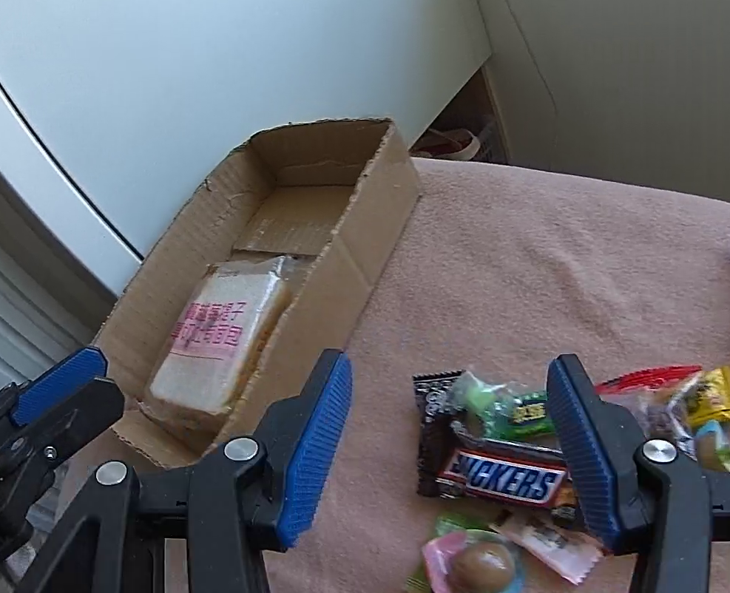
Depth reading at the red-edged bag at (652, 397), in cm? 16.4 cm
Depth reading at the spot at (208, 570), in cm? 5.5 cm
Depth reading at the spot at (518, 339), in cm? 23.2 cm
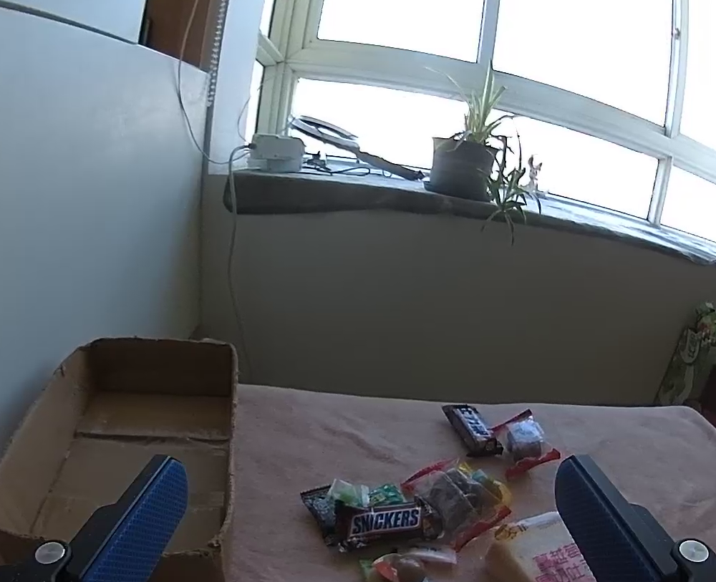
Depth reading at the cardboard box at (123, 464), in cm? 31.8 cm
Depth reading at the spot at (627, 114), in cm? 149.0 cm
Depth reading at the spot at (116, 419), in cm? 36.9 cm
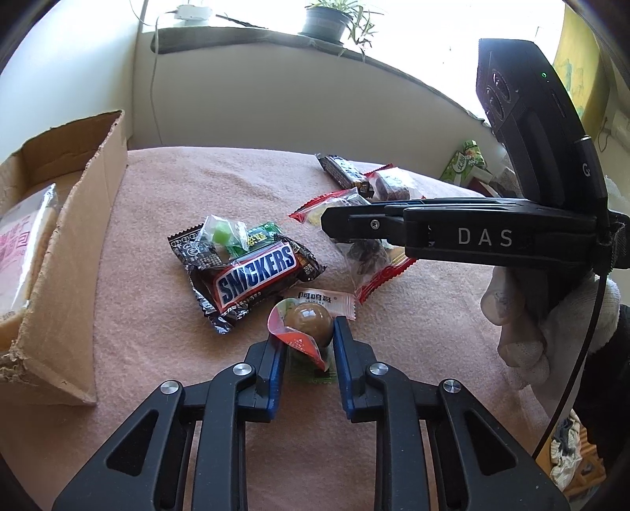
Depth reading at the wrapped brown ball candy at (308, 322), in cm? 11.0 cm
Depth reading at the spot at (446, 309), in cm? 17.7 cm
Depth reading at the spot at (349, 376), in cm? 7.8 cm
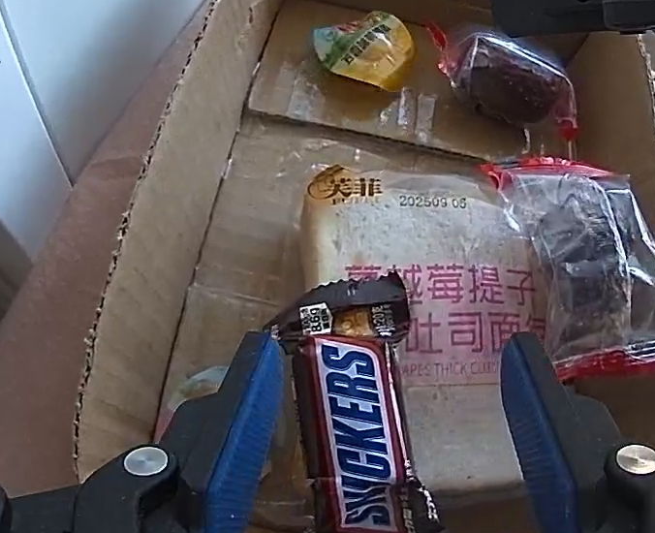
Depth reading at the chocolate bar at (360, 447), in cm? 14.9 cm
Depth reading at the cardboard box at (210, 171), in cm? 22.3 cm
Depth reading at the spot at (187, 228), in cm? 20.8 cm
